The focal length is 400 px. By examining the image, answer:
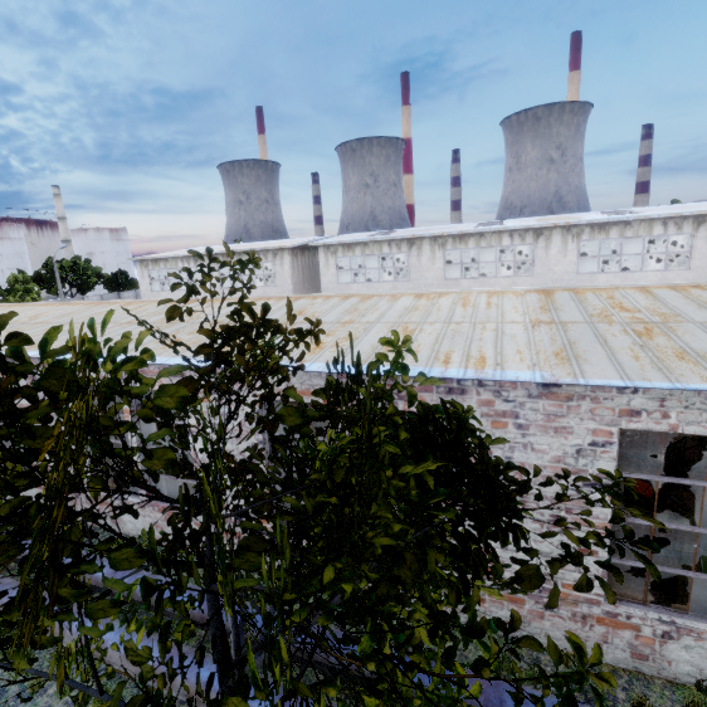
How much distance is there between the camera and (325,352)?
8.26m

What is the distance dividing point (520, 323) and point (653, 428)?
3.32m

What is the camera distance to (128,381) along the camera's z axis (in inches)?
117

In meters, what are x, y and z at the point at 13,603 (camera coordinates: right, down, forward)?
(-1.52, 1.11, 1.76)

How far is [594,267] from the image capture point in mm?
39051

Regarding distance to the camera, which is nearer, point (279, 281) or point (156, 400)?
point (156, 400)

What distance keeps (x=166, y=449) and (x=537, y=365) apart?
19.0 ft

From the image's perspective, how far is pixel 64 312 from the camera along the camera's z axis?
620 inches

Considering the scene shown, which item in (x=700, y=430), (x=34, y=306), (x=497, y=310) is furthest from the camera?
(x=34, y=306)

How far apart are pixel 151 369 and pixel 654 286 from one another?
12.6 metres

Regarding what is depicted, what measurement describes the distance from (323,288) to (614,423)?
1046 inches

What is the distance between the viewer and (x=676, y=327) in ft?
25.2

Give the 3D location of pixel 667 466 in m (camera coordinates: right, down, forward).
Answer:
(9.37, 3.34, 12.57)

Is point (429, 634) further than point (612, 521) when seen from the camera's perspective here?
No

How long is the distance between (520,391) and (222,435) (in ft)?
17.1

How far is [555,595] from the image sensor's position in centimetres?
206

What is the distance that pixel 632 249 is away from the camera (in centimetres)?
3752

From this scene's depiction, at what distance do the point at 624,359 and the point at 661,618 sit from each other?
13.6 ft

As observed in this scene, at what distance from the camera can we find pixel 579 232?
24.8 m

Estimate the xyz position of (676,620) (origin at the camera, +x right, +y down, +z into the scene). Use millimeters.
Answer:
(5051, 4182, 6672)

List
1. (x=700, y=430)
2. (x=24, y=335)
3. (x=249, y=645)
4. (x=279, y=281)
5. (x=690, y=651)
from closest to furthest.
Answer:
(x=249, y=645), (x=24, y=335), (x=700, y=430), (x=690, y=651), (x=279, y=281)

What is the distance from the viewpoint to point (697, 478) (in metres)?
12.1

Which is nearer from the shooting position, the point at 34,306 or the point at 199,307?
the point at 199,307
